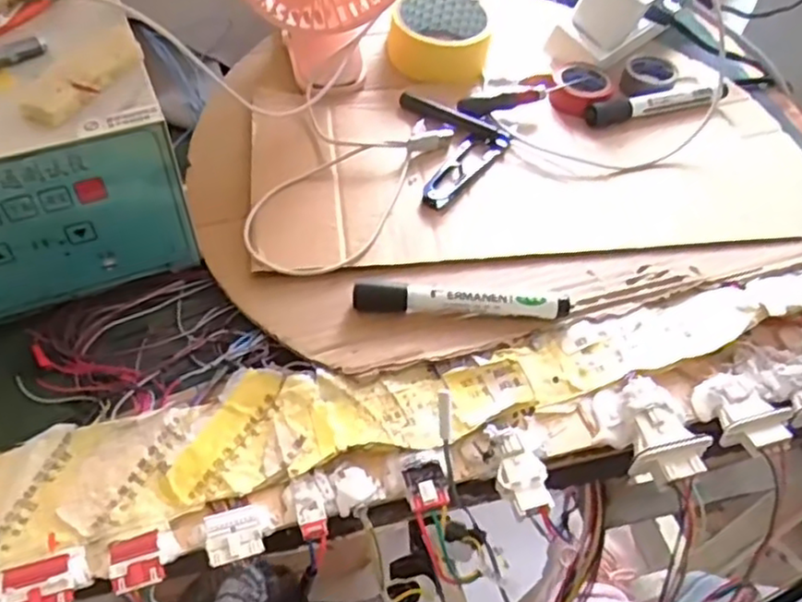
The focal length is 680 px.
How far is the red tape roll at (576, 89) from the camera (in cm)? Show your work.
Opposite edges: (548, 92), (612, 92)
Actual size ≈ 5.4 cm
Size in the image = 612 − 548 = 64 px
Distance from the camera = focal length × actual size ÷ size in the image = 680 × 5.4 ÷ 64 = 57.4 cm
